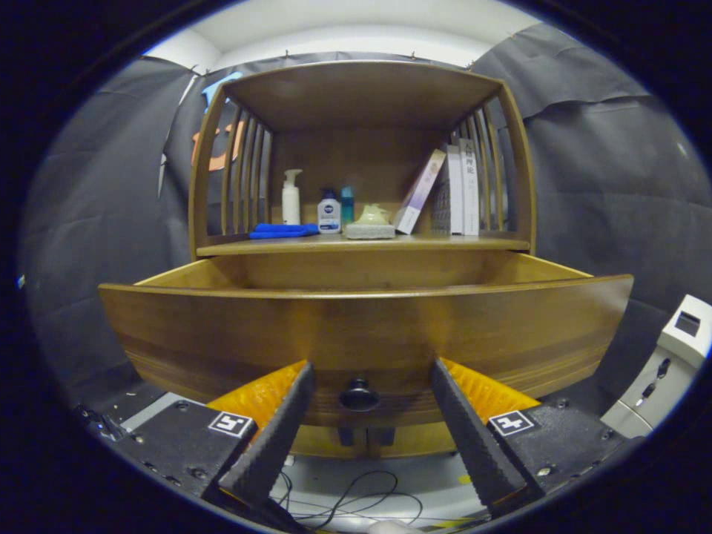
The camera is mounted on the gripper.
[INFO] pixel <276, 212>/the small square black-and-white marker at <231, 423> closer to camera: the small square black-and-white marker at <231, 423>
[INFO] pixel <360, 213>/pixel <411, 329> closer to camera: pixel <411, 329>
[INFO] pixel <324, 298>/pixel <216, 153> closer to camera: pixel <324, 298>
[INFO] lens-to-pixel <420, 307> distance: 0.130 m
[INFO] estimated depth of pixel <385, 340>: 0.136 m
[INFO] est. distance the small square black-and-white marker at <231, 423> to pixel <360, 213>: 0.630 m
